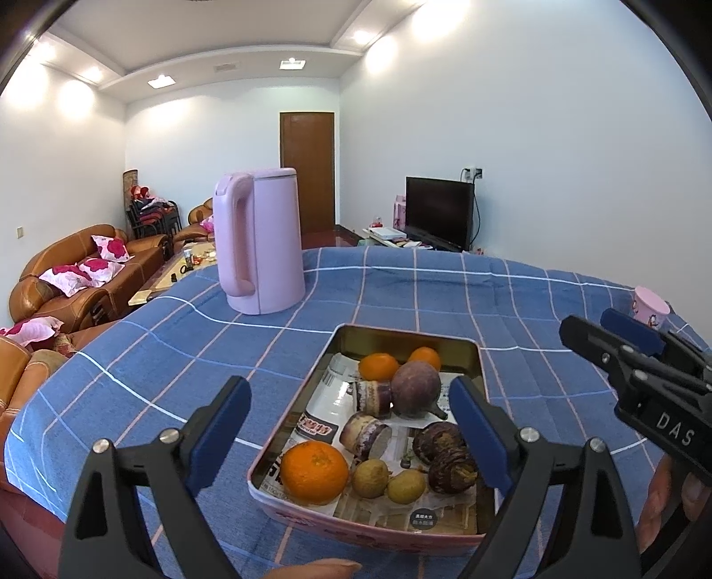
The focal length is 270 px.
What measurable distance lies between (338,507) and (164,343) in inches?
11.50

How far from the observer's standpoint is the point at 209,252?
5.942 ft

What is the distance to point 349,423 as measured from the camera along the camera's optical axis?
186 mm

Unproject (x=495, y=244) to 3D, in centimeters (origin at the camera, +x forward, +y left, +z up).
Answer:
(149.5, -92.0, 37.4)

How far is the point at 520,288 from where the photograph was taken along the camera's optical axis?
41.6 centimetres

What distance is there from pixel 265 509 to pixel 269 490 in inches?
0.79

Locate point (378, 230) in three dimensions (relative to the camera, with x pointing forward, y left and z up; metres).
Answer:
(2.283, -0.261, 0.640)

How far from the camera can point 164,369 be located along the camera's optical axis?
26.2 centimetres

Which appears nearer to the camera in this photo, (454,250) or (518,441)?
(518,441)

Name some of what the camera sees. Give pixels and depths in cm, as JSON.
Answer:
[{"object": "big orange", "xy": [314, 472], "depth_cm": 14.0}, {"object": "whole purple root", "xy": [416, 390], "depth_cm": 20.6}, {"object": "pink tin", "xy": [356, 527], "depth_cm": 10.6}]

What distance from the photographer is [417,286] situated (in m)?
0.447

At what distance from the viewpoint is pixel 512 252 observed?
1378 millimetres

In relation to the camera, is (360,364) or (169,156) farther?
(169,156)

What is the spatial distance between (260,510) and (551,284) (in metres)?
0.544

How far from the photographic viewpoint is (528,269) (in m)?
0.428

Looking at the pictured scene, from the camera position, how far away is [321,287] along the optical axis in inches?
18.89

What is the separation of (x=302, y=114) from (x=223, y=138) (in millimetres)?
1271
